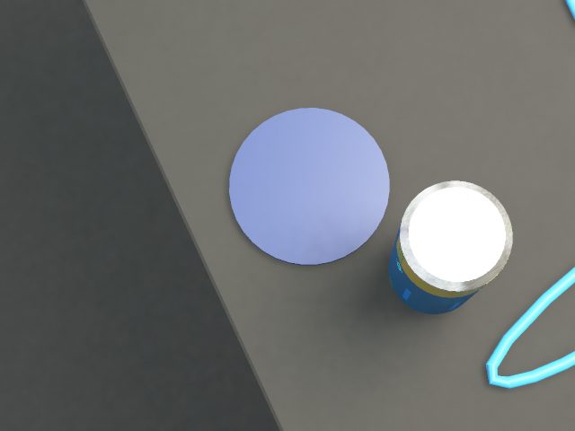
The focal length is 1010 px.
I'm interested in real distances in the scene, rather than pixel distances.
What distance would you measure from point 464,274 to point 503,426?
156mm

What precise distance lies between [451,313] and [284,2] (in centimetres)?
22.2

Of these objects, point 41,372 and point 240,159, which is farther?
point 41,372

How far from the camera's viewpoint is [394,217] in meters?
0.612

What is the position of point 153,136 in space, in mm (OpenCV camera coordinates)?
(-84, -50, 630)

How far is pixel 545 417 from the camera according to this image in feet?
1.922

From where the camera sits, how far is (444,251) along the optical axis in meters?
0.472

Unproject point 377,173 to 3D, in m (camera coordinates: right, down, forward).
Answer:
(0.055, -0.025, 0.614)

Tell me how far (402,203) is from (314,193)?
53 mm

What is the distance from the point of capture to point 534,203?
0.609 m

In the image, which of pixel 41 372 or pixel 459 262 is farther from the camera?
pixel 41 372

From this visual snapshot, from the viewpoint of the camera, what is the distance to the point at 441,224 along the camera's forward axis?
0.475m

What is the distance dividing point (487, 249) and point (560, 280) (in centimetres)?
14.2

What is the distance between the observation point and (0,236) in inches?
50.53

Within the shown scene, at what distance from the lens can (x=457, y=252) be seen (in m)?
0.472

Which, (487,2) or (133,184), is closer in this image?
(487,2)

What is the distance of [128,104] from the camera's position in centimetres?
130.6
